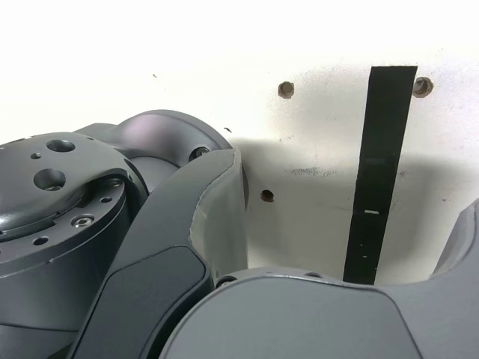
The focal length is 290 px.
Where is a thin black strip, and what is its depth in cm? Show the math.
Location: (390, 90)
Edges: (358, 169), (395, 176)
Size in the image = sqrt((395 - 358)^2 + (176 - 169)^2) = 38 px
Actual size ≈ 2.0 cm
Depth = focal length * actual size / size in the image = 290 * 2.0 / 38 = 15.3 cm
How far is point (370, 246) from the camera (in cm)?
18.3
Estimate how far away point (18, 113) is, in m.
0.211
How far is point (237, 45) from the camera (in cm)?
15.1
